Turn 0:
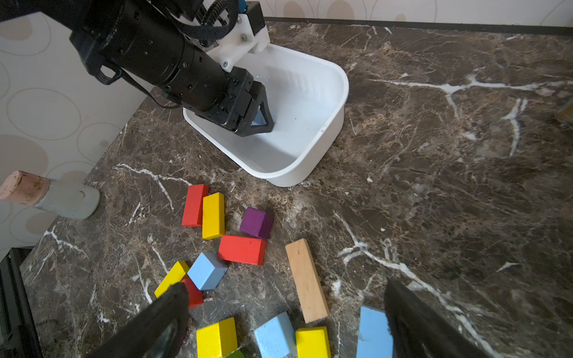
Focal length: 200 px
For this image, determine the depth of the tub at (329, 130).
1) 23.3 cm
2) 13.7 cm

1) 23.3 cm

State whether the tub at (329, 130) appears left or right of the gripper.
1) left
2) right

2) right

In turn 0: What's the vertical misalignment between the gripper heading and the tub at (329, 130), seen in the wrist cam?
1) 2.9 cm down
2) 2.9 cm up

2) 2.9 cm up

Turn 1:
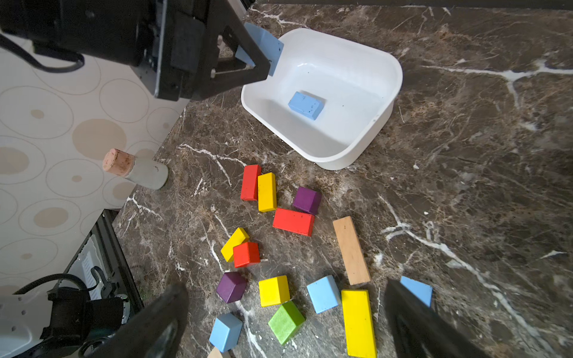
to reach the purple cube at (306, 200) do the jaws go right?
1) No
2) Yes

2) Yes

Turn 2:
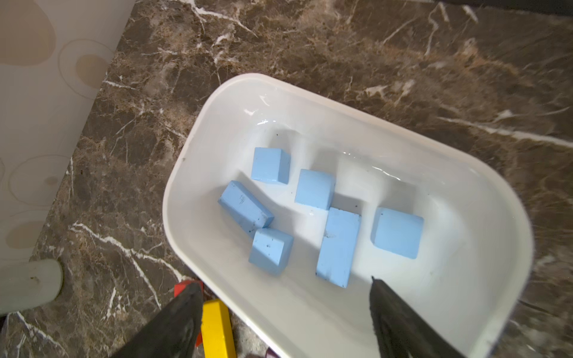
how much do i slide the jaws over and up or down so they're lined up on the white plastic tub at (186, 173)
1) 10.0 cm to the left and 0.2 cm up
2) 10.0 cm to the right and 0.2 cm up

1) 10.0 cm to the left and 0.2 cm up

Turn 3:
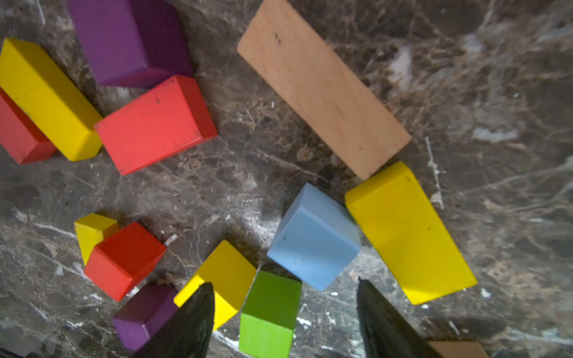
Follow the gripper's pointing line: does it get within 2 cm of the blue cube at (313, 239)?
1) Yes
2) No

2) No

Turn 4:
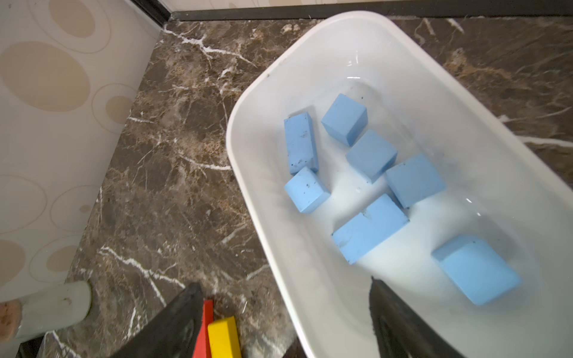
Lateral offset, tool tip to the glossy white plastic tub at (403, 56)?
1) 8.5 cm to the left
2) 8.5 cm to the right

2) 8.5 cm to the right

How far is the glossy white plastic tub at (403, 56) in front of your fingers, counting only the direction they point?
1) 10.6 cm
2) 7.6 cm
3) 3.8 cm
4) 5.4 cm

1) 10.6 cm

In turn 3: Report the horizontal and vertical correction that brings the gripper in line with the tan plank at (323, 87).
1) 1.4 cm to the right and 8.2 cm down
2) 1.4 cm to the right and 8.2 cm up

2) 1.4 cm to the right and 8.2 cm up

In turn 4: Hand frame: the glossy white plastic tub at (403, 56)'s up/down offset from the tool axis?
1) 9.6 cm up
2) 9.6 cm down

1) 9.6 cm up

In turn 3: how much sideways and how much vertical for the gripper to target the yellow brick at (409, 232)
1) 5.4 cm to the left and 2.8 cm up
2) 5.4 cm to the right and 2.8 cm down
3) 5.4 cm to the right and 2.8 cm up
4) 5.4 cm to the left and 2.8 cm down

3) 5.4 cm to the right and 2.8 cm up

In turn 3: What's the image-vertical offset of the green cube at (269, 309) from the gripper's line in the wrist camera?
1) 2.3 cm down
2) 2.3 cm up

1) 2.3 cm down

